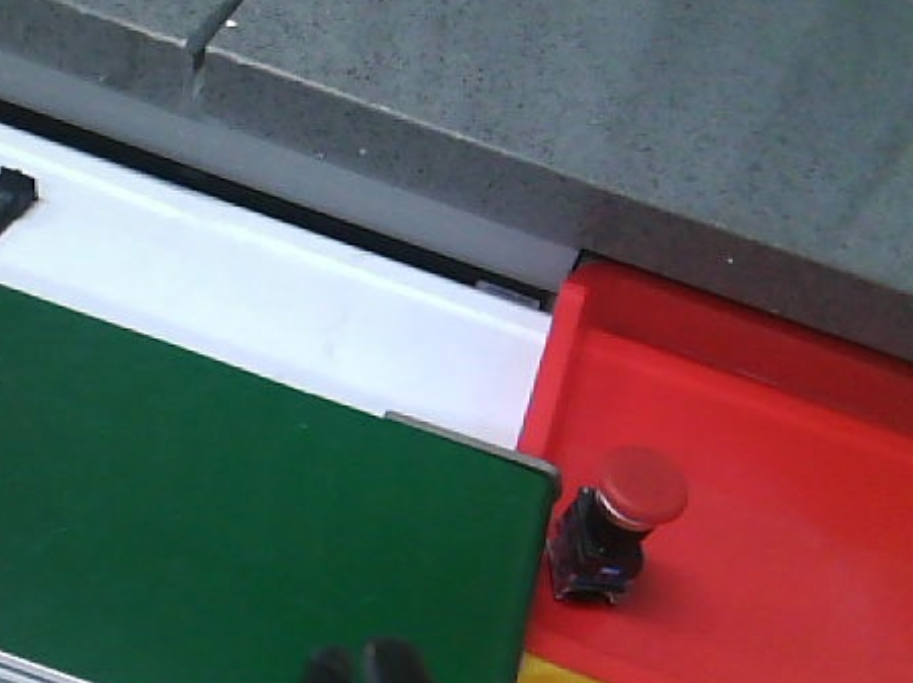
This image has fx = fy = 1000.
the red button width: 3.7cm
